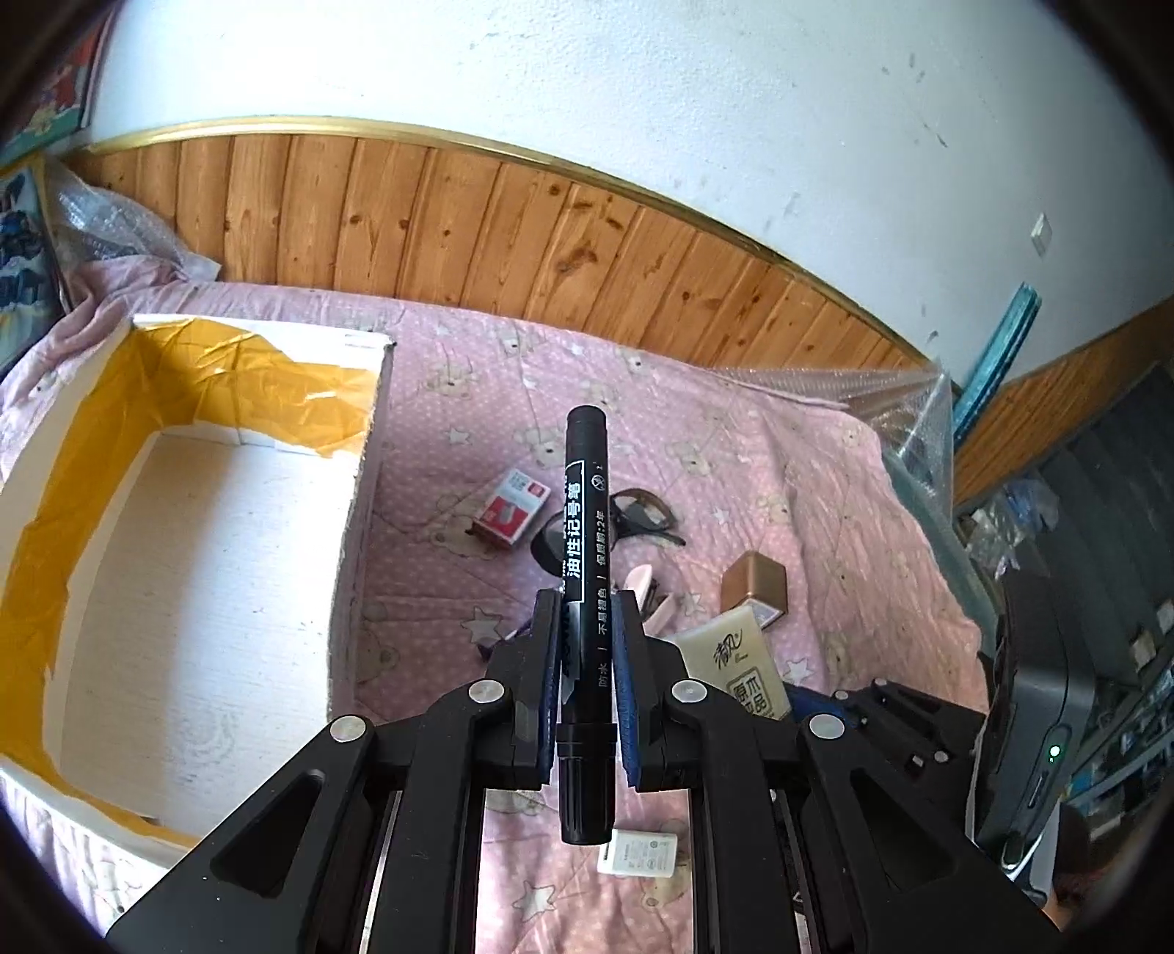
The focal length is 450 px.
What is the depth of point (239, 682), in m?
0.19
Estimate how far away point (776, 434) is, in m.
0.65
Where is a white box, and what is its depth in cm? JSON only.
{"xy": [275, 422], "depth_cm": 29.1}
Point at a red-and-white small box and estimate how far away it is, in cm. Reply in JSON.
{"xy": [519, 494], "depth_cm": 36.2}
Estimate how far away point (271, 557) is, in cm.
25.5
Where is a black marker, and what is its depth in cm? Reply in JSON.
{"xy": [585, 733], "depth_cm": 10.1}
